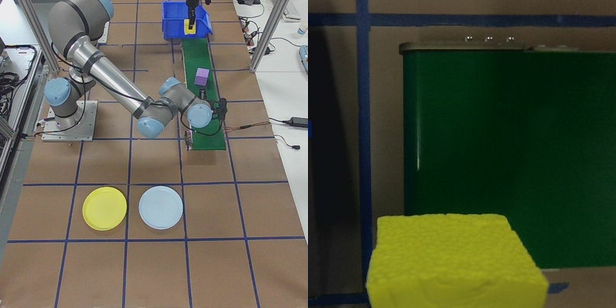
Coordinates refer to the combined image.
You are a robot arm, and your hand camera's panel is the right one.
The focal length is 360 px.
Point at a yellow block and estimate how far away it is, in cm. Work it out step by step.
Location: (454, 285)
Edge pixels: (366, 286), (548, 286)
Apparent size = 548 - 366 = 182 px
True size ~ 5.8 cm
Depth = focal length * true size / apparent size = 360 * 5.8 / 182 = 11.5 cm
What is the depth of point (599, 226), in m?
0.25
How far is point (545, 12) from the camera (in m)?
0.30
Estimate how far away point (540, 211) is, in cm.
24.9
